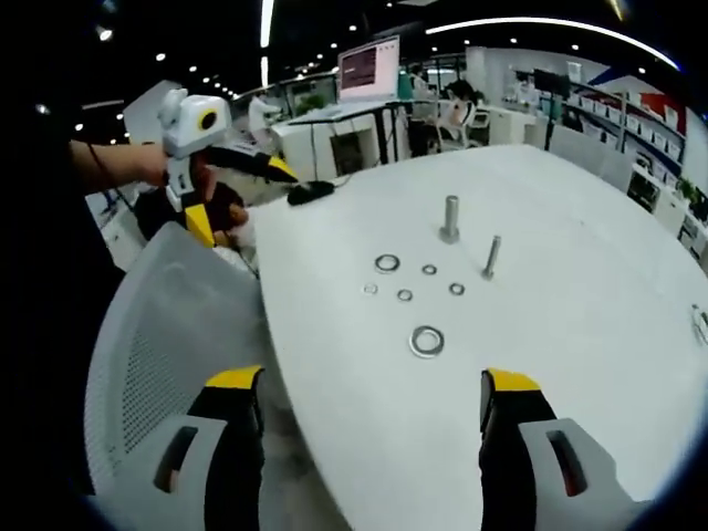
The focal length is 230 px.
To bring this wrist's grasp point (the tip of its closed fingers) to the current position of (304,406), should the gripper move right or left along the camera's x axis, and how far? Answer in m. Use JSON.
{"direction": "left", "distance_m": 0.057}

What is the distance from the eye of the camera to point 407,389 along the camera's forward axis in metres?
0.187

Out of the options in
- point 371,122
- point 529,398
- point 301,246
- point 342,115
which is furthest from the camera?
point 371,122

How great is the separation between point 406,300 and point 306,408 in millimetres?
157

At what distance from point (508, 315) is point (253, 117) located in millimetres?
3804

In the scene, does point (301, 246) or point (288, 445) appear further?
point (301, 246)

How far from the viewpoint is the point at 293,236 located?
0.395 metres

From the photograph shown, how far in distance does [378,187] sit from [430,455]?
487 mm

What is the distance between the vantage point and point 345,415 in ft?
0.580

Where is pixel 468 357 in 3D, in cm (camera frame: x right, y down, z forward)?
(10.2, 8.4, 19.8)

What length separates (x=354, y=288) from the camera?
0.943 feet

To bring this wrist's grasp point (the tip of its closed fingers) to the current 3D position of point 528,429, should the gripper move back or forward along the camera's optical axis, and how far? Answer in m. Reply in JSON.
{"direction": "back", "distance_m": 0.076}

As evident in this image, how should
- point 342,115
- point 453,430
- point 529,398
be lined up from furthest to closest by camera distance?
point 342,115
point 453,430
point 529,398

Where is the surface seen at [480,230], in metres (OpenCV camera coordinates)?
(0.190, -0.064, 0.340)

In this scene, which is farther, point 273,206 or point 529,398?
point 273,206

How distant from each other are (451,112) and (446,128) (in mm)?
192

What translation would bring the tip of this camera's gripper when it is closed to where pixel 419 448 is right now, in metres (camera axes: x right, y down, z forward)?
(0.043, 0.082, 0.020)

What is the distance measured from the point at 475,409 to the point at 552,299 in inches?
6.95

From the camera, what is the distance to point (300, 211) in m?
0.462

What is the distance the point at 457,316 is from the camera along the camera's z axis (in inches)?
9.25

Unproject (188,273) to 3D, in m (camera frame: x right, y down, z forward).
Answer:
(-0.190, 0.003, 0.207)

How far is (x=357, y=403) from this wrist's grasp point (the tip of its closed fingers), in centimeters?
8.1

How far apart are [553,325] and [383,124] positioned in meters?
0.903

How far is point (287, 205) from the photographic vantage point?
49.8 centimetres

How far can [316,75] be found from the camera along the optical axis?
3.326 metres

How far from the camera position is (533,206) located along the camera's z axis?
1.257 feet

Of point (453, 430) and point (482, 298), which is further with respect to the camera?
point (482, 298)
